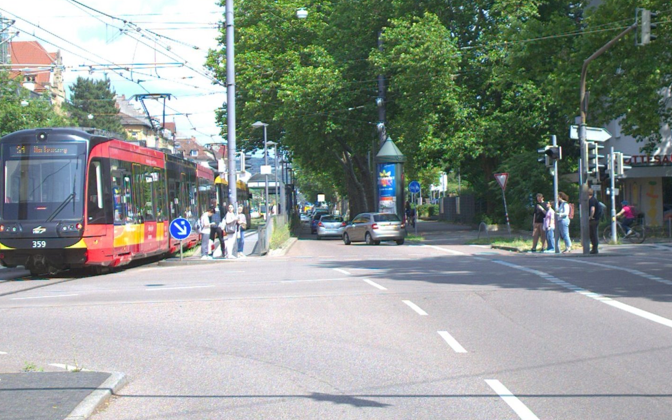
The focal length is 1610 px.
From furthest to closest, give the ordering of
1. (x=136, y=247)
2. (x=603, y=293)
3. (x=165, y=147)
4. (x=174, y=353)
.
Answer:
(x=165, y=147) > (x=136, y=247) > (x=603, y=293) > (x=174, y=353)

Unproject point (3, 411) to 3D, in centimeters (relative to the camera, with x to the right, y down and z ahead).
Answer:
(-239, 144, 1155)

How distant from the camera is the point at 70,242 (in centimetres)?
3574

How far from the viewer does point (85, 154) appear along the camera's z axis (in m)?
36.2

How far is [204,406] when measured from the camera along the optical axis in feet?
40.1

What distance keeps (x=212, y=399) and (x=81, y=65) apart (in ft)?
125

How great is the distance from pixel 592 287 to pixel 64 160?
14314 mm

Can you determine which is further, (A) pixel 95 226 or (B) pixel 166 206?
(B) pixel 166 206

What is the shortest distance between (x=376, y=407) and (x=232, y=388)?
181 cm

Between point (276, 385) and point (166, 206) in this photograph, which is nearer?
point (276, 385)

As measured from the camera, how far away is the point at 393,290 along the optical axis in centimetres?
2876

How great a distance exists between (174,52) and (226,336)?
3124cm

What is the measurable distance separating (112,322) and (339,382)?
8.24 metres

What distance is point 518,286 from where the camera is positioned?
1167 inches

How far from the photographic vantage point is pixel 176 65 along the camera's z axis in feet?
163

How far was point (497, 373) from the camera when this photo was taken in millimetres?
14960

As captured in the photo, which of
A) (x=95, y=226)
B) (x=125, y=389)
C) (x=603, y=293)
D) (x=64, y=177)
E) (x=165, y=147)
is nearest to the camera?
(x=125, y=389)

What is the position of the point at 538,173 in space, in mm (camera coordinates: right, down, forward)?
(9862, -1746, 79019)

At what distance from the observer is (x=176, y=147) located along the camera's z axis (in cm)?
5307

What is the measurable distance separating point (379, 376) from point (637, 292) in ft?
46.4

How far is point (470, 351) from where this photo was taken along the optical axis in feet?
56.7

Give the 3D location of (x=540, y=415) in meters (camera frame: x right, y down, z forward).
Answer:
(1.47, 1.47, 11.66)
